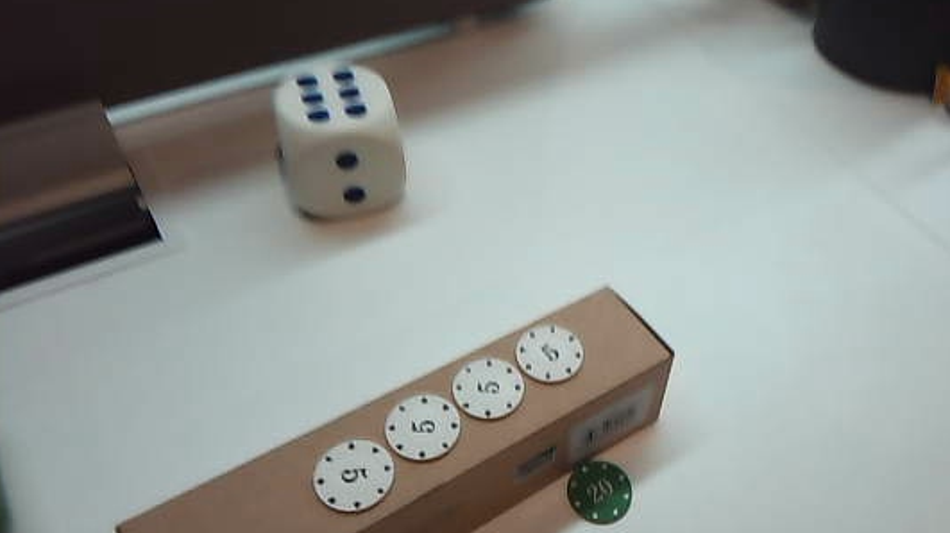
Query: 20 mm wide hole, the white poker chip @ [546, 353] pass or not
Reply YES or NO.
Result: NO
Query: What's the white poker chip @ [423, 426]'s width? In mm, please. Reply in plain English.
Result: Just about 38 mm.
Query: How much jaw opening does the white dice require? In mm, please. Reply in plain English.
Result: My estimate is 85 mm.
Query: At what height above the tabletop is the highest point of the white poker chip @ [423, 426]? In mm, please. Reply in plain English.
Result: Its top is 70 mm up.
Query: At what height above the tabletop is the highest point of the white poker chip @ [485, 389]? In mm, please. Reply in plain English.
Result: It reaches 70 mm.
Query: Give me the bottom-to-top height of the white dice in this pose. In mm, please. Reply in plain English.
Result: I'd say 82 mm.
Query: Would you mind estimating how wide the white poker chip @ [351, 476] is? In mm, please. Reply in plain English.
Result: Roughly 38 mm.
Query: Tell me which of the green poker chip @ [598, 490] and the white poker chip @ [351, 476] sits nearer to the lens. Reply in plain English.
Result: The nearer one is the white poker chip.
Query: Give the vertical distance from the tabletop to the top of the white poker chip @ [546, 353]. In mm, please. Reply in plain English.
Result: Its top is 70 mm up.
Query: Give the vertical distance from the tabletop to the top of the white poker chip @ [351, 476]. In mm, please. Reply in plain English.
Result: Its top is 70 mm up.
